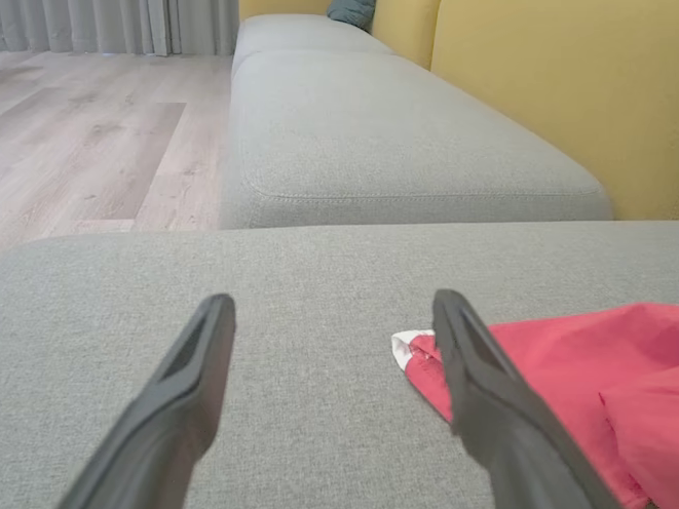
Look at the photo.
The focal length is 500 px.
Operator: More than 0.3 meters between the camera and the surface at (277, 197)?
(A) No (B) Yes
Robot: B
